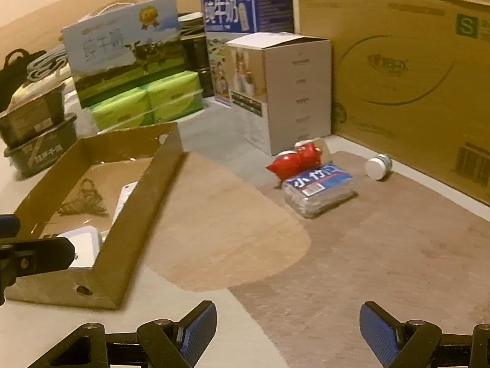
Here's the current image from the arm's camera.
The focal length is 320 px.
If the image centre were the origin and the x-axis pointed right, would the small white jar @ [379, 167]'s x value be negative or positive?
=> Positive.
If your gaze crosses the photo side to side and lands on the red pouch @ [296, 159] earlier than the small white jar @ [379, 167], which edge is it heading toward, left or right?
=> Right.
